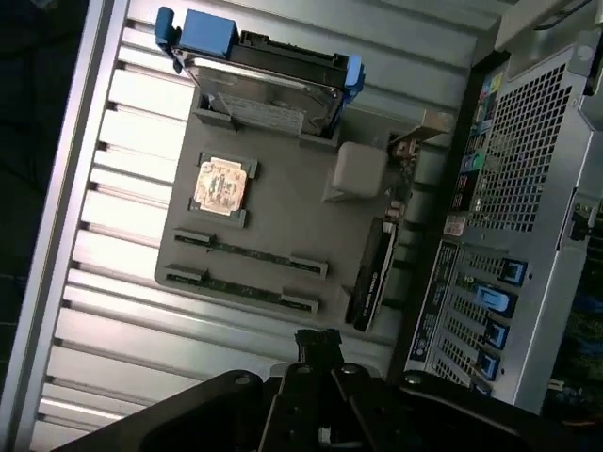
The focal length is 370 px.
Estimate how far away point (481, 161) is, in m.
0.311
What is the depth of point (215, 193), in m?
0.338
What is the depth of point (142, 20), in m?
0.348
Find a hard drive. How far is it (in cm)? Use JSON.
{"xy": [292, 89], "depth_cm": 21.3}
